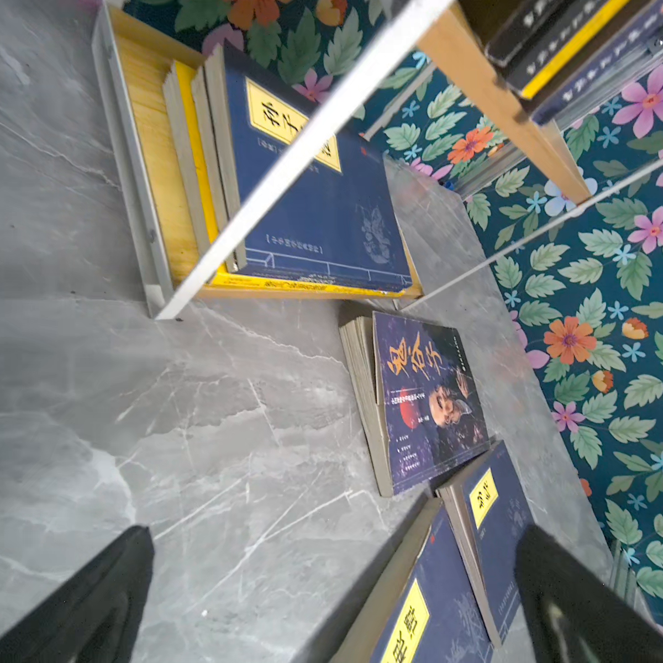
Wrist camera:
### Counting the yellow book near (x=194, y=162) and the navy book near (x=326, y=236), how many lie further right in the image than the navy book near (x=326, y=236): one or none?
None

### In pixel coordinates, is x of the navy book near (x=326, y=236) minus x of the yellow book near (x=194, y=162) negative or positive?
Positive

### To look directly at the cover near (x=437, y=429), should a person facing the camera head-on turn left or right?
Left

